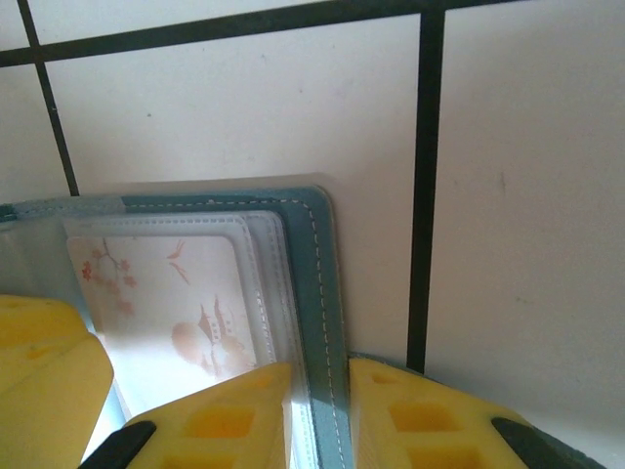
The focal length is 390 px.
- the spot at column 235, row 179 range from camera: 89 mm.
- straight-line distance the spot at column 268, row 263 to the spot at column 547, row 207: 55 mm.
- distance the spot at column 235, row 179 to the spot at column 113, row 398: 88 mm.
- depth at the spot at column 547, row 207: 66 mm.
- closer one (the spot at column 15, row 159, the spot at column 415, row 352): The spot at column 415, row 352.
